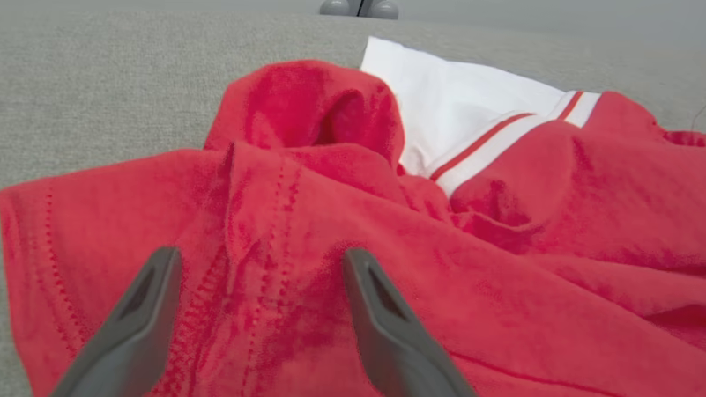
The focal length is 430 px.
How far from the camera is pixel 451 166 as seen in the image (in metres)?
0.178

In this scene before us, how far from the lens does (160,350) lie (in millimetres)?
77

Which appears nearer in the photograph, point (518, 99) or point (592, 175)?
point (592, 175)

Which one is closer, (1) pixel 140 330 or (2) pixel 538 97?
(1) pixel 140 330

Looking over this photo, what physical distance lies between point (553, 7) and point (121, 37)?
63.0 cm

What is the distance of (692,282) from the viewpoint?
0.166 metres

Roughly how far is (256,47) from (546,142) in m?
0.158

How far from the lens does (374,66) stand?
0.204 m

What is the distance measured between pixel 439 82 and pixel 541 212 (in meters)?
0.082

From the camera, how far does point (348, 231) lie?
0.113 meters

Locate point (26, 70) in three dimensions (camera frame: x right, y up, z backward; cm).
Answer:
(-15.7, 6.3, -18.9)

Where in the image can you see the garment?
[507, 297]

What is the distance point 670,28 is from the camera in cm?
75.3

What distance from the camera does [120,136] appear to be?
17.1 cm

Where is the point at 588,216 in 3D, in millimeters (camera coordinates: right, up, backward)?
(86, -7, -177)

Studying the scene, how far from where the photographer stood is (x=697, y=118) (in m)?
0.299

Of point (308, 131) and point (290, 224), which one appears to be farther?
point (308, 131)

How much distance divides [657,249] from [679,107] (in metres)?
0.168
